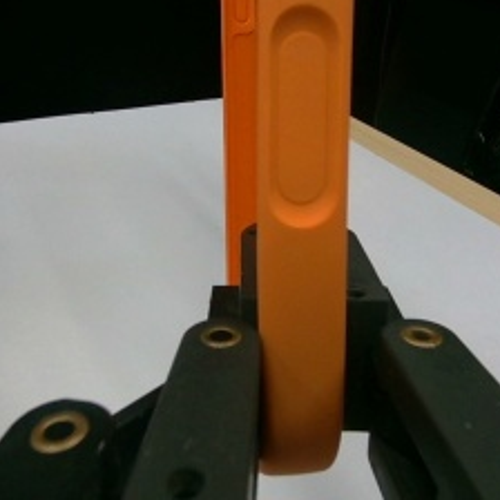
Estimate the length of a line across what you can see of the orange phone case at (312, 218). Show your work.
Real size ≈ 1.2 cm
Opposite edges: (257, 218), (344, 218)
Size in the image = 344 − 257 = 87 px
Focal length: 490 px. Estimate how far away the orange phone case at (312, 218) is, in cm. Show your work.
Distance from the camera = focal length × real size ÷ size in the image = 490 × 1.2 ÷ 87 = 6.8 cm
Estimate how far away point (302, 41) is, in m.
0.06
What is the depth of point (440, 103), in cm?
162.9
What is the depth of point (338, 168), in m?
0.07
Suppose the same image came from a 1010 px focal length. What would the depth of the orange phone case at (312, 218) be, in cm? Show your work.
Distance from the camera = focal length × real size ÷ size in the image = 1010 × 1.2 ÷ 87 = 13.9 cm
